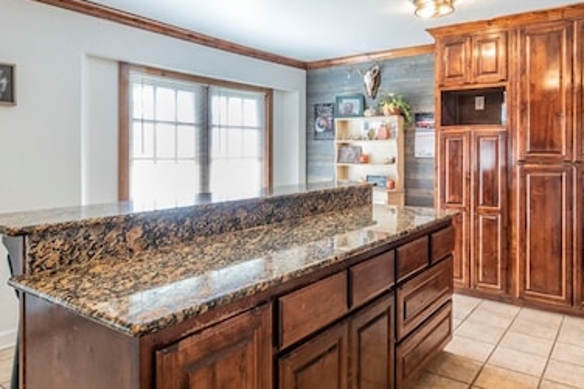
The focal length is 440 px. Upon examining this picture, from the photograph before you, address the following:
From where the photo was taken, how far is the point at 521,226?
3584mm

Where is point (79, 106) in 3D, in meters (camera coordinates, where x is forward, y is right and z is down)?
(3.30, -1.57, -0.67)

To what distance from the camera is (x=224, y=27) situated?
3.78 meters

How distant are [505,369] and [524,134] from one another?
1.82 m

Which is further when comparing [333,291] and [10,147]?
[10,147]

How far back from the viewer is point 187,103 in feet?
14.0

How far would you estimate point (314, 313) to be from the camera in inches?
63.0

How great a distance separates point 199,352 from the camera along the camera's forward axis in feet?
3.97

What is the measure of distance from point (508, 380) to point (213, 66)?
138 inches

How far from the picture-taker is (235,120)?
15.8ft

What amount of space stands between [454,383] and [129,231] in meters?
2.00

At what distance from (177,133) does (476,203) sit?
9.15 feet

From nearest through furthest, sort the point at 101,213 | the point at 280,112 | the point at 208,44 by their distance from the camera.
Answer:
1. the point at 101,213
2. the point at 208,44
3. the point at 280,112

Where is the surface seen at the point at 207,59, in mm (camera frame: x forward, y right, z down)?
(4213, -817, -1317)

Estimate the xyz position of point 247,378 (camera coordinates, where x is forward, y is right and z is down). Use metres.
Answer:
(1.36, -0.13, 0.53)

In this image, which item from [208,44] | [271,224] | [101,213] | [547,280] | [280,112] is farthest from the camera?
[280,112]

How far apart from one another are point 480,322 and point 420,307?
4.28 ft

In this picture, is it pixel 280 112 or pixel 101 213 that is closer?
pixel 101 213

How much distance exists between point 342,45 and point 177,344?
3902 millimetres

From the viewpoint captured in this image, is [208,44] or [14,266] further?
[208,44]

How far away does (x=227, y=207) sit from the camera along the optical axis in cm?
205

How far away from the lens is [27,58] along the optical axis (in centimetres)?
299

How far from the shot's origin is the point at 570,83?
10.7ft
